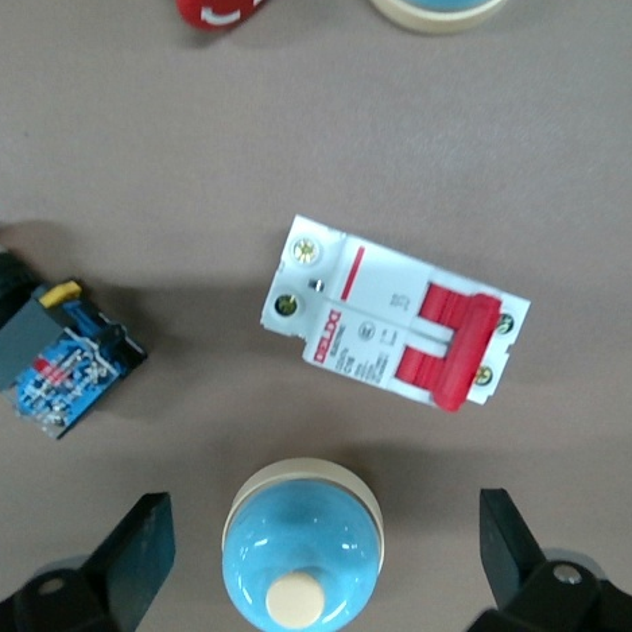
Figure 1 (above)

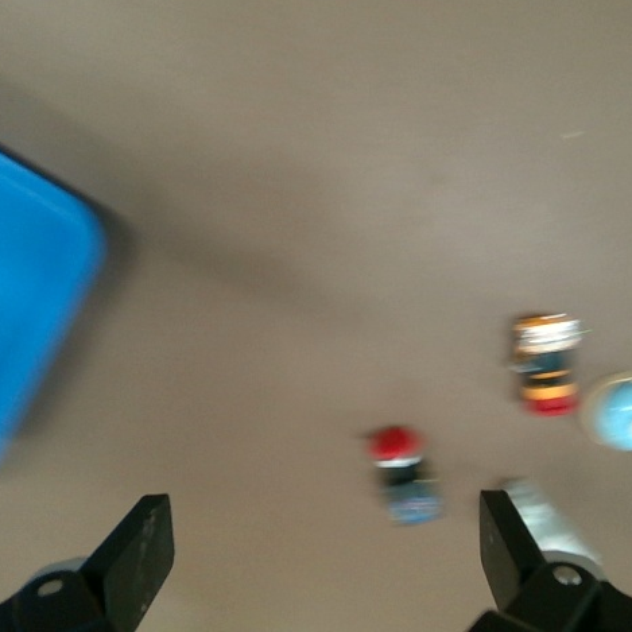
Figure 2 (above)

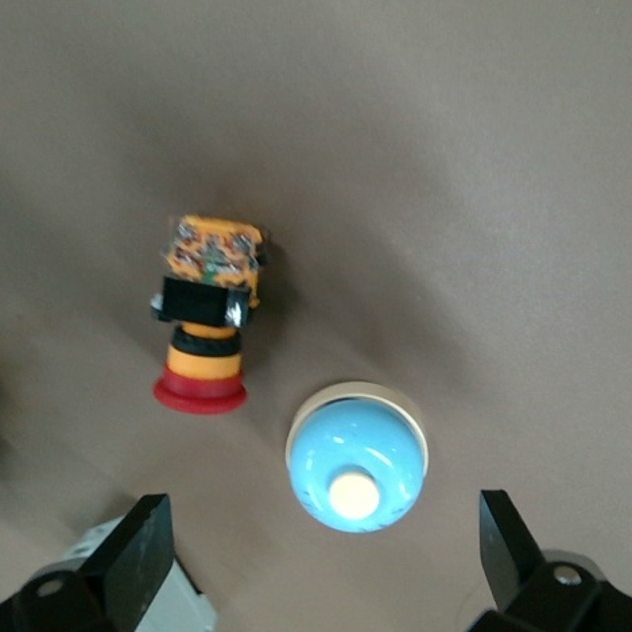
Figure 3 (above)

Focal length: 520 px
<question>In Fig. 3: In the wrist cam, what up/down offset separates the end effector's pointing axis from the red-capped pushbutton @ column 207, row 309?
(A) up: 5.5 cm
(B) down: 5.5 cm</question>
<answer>A</answer>
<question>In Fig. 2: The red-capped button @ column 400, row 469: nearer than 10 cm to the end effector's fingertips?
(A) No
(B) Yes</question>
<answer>A</answer>
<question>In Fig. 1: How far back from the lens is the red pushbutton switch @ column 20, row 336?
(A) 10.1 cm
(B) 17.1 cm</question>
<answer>B</answer>
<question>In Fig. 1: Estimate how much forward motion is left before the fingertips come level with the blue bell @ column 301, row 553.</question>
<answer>1.1 cm</answer>
